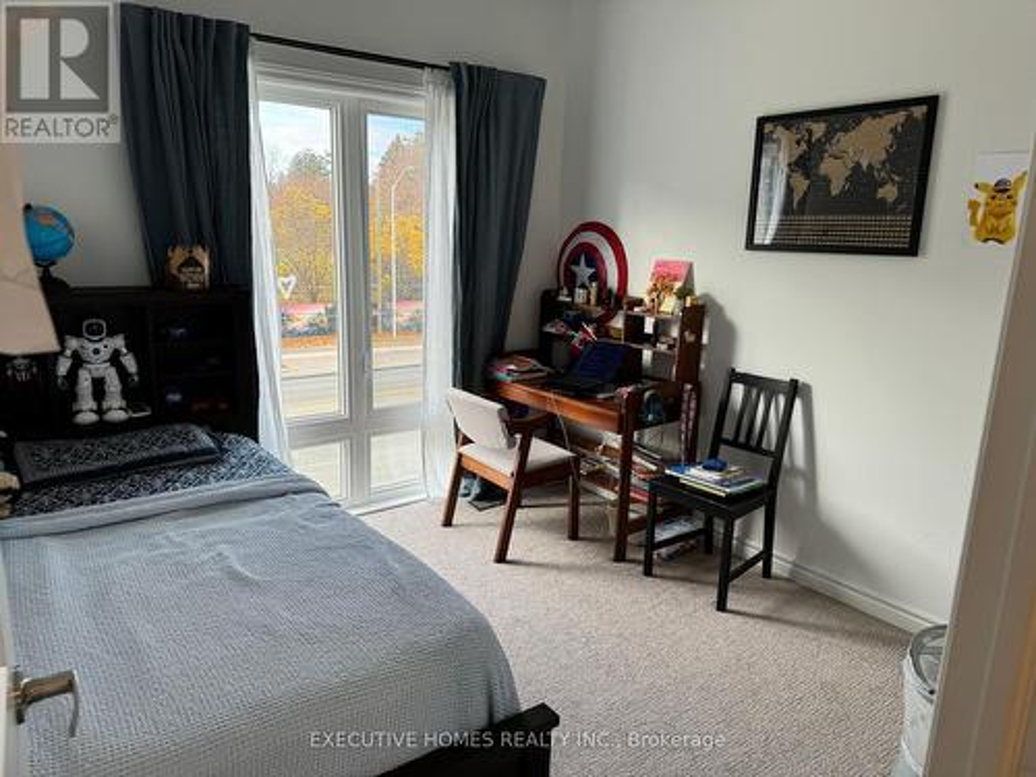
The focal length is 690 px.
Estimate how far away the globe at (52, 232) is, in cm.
236.7
